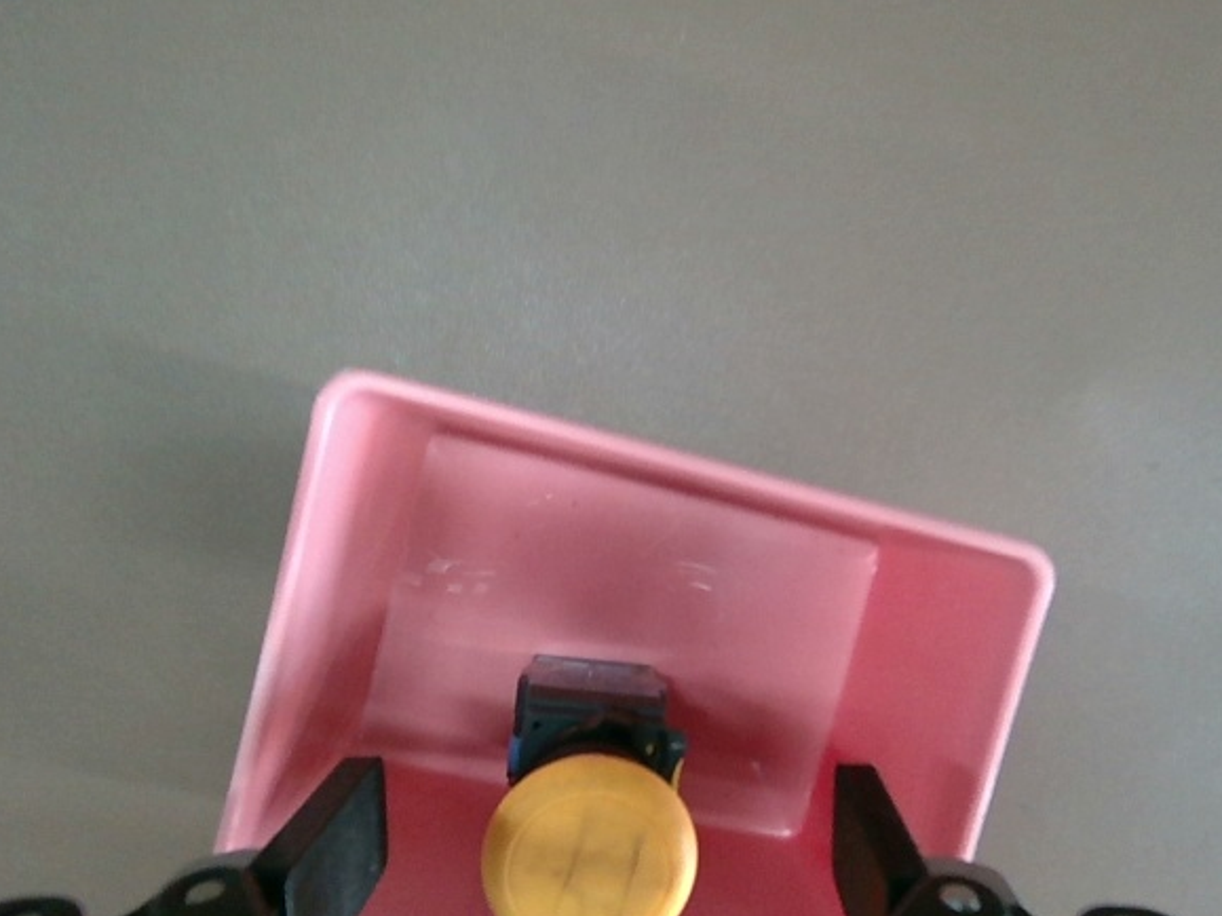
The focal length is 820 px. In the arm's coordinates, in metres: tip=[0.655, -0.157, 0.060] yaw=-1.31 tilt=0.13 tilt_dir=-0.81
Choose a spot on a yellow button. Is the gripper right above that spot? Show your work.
Yellow button: pixel (589, 857)
Where the gripper would land: (616, 788)
Offset right in the image ~ -0.006 m
Offset up in the image ~ -0.005 m
Image right, in the arm's axes = (cos(yaw), sin(yaw)) = (cos(-1.31), sin(-1.31)) = (0.258, -0.966)
Image up, in the arm's axes = (-sin(yaw), cos(yaw)) = (0.966, 0.258)
Move = offset right * image right + offset up * image up = -0.006 * (0.258, -0.966) + (-0.005) * (0.966, 0.258) = (-0.006, 0.005) m
Target = tip + move = (0.655, -0.157) + (-0.006, 0.005) = (0.649, -0.152) m
Length of the move = sqrt((-0.006)**2 + 0.005**2) = 0.008 m
Lined up (within 0.02 m)? 0.008 < 0.02, so yes
